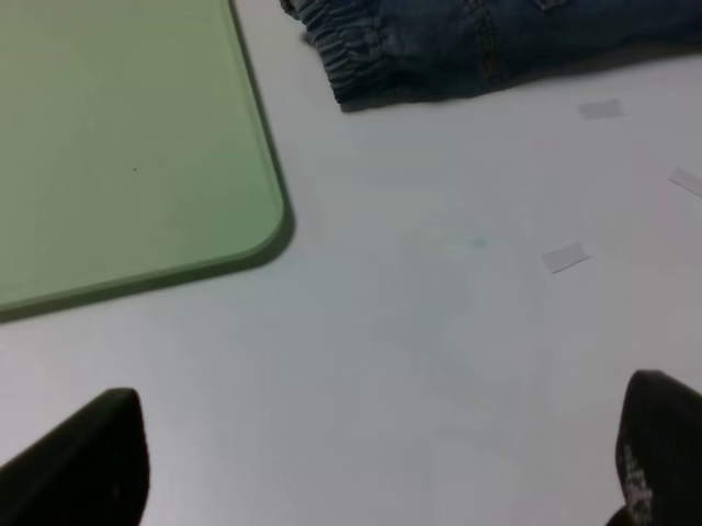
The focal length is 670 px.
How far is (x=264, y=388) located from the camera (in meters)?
0.356

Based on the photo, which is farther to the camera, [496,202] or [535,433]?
[496,202]

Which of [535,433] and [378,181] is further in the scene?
[378,181]

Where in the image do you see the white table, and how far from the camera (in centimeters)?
[439,329], 37.7 centimeters

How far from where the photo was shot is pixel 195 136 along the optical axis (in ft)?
1.424

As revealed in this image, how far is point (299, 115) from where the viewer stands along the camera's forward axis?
1.495 ft

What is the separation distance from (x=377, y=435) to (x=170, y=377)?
0.114 meters

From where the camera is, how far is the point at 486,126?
45.5 centimetres

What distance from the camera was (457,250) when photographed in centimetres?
40.4

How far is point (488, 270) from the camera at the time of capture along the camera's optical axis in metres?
0.398

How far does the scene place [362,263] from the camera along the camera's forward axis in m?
0.398

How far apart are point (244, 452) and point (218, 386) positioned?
0.126ft

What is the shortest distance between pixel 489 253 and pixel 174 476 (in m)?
0.215

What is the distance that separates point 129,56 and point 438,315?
278mm

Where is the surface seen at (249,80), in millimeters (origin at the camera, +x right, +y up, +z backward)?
(-70, 125, -466)

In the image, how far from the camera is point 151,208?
1.326 feet

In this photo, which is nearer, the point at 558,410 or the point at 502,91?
the point at 558,410

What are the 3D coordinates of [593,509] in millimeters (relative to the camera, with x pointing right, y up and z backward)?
(119, -121, -329)
